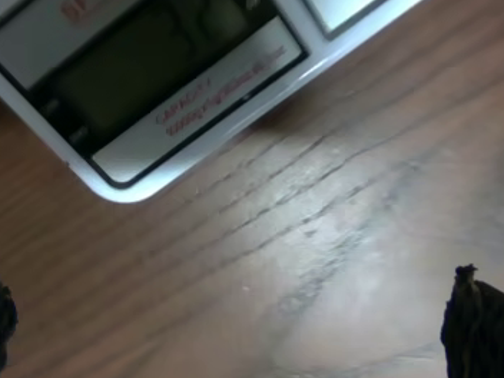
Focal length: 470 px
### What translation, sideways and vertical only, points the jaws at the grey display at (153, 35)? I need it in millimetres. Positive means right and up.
[-20, 44]

